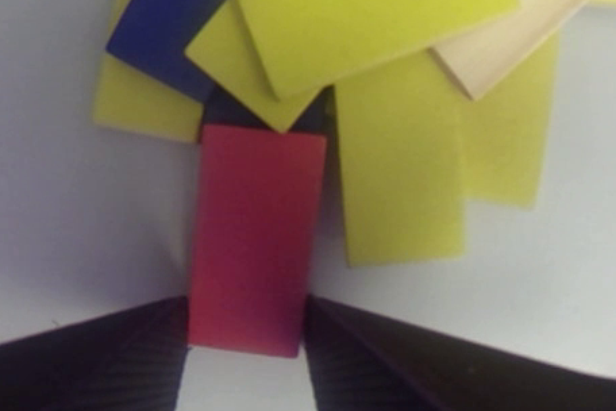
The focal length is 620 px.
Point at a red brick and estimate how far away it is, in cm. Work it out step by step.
Pixel: (254, 233)
Opposite edges: (192, 234), (313, 246)
Size in pixels = √((313 - 192)² + (246 - 234)²) = 122 px
True size ≈ 2.4 cm
Distance = focal length · true size / size in pixels = 620 · 2.4 / 122 = 12.2 cm
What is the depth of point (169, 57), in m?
0.108
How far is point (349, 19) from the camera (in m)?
0.093
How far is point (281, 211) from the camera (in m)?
0.115
